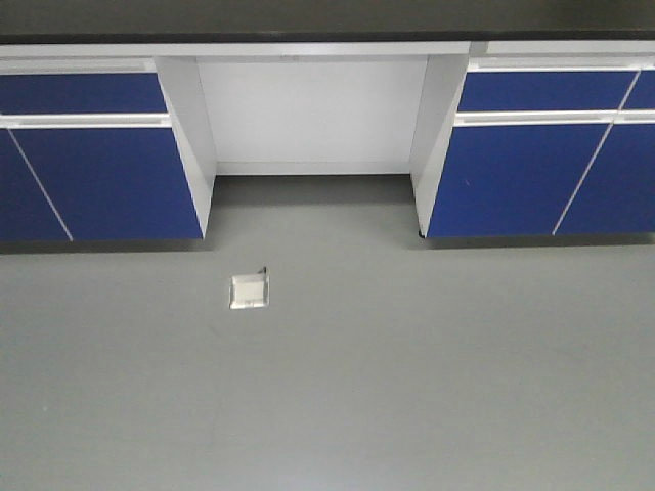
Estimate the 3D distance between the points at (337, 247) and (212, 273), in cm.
41.0
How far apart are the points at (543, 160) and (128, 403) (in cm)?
130.2
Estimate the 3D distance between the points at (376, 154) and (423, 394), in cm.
86.1
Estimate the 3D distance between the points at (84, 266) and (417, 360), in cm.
108.8
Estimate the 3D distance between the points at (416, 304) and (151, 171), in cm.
85.0
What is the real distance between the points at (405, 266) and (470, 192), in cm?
30.7
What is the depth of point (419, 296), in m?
1.53
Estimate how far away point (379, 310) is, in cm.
150.5
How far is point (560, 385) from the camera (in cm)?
134.7
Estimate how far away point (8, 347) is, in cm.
143.3
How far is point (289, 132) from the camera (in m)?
1.73
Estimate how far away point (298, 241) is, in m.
1.68
